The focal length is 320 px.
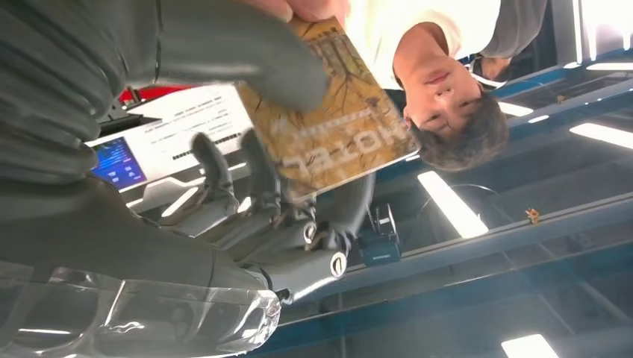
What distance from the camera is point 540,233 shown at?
215.6 centimetres

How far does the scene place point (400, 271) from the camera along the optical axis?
2335mm

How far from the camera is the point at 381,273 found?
2358mm
